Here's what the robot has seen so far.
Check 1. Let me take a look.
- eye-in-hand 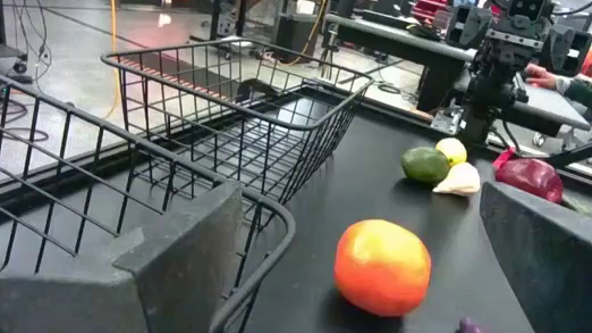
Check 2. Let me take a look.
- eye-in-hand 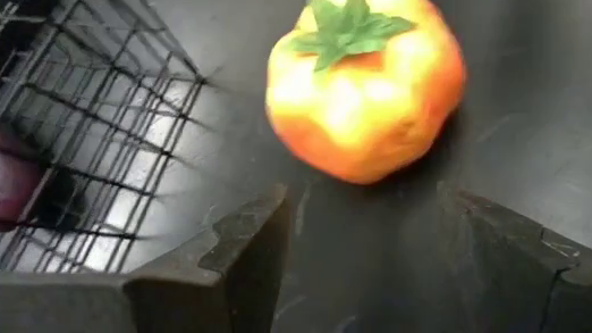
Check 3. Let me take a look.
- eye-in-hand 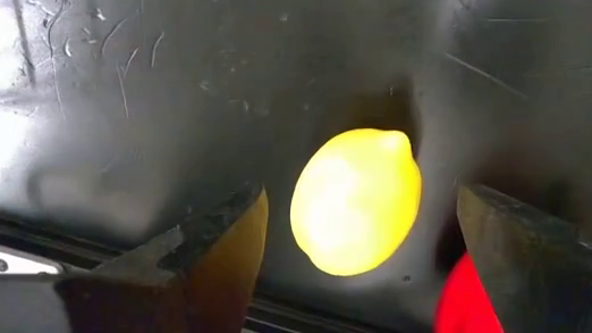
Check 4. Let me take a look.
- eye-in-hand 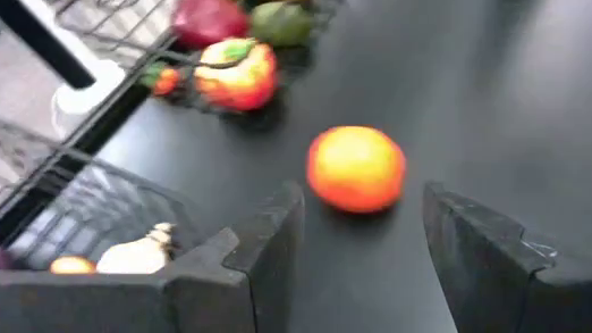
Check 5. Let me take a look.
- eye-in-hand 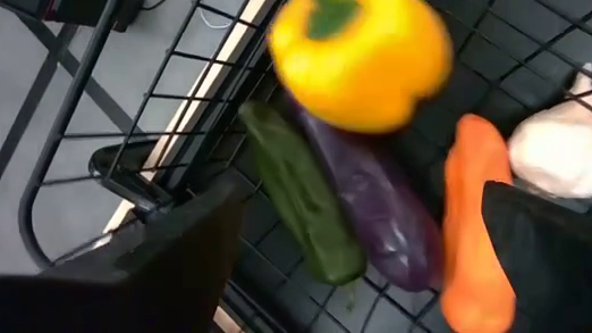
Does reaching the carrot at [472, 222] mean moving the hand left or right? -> right
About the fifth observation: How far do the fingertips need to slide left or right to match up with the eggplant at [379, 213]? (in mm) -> right by 16 mm
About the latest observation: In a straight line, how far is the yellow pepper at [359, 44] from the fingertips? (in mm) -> 70 mm
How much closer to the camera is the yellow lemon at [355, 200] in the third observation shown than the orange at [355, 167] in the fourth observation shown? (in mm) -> 137 mm
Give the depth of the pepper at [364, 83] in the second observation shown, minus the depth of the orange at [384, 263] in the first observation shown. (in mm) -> -140 mm
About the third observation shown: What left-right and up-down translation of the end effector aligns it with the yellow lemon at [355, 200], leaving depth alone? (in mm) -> left by 1 mm, down by 17 mm
